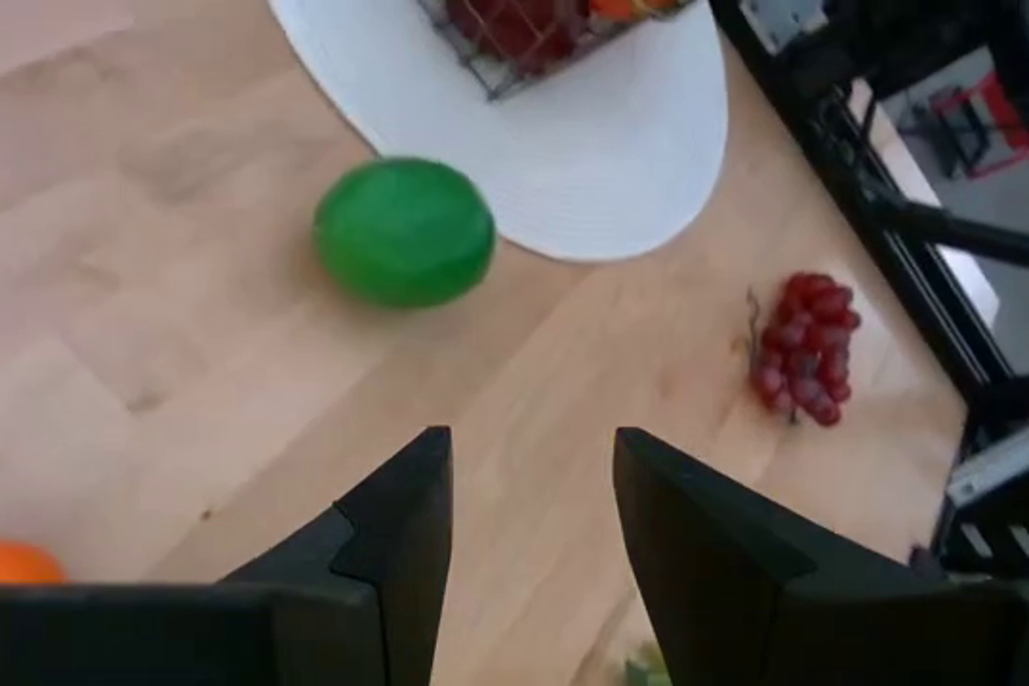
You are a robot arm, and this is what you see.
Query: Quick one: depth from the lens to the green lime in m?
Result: 0.26 m.
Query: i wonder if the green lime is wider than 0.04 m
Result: Yes.
